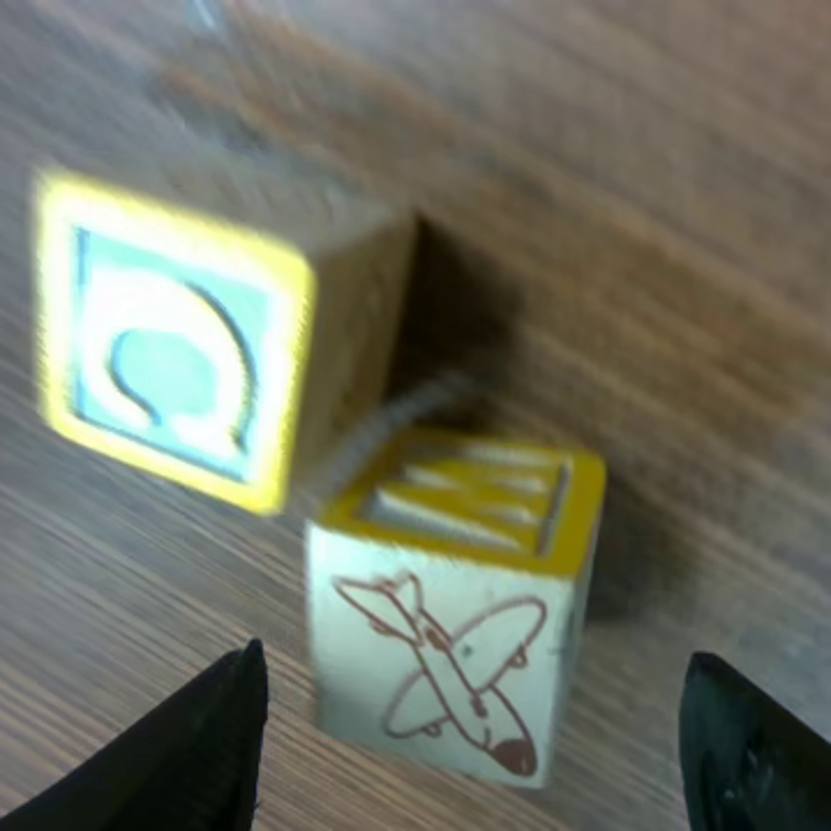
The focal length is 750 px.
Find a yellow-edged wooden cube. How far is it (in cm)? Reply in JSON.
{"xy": [451, 541], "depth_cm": 7.9}
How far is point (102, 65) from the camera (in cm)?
9.7
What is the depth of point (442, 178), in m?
0.091
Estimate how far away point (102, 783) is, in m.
0.061
